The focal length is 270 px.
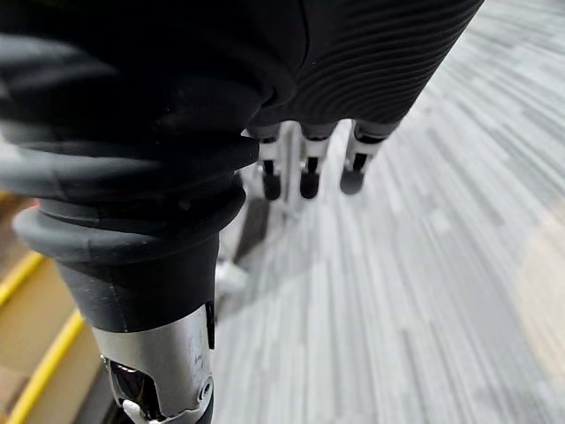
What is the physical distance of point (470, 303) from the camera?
1.802 feet

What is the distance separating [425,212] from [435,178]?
11.4cm

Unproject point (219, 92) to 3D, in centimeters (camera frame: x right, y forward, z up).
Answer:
(-1.2, 5.4, 2.7)

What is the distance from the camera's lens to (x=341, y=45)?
2.49 inches

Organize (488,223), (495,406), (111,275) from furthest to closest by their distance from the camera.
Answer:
1. (488,223)
2. (495,406)
3. (111,275)

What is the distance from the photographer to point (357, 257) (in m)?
0.852

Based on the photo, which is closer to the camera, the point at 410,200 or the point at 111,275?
the point at 111,275

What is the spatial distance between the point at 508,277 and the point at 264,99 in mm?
661

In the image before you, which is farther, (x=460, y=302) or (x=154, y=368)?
(x=460, y=302)

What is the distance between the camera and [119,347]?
0.215 feet

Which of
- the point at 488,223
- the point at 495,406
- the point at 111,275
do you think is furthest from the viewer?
the point at 488,223

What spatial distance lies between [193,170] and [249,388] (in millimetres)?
1043

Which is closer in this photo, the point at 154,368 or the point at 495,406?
the point at 154,368

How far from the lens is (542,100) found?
66.0 cm

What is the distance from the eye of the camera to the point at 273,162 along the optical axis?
6.18 inches

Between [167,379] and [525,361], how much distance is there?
1.990ft

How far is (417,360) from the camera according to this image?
0.570 metres

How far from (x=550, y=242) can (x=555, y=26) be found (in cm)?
71.1

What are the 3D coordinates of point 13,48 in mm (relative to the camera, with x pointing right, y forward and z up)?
(-37, 37, 25)

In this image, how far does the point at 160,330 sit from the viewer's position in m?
0.070

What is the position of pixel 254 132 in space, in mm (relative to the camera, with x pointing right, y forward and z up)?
(-10, 128, 44)

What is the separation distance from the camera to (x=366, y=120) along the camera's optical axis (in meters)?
0.094

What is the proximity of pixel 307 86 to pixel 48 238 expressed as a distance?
73 millimetres
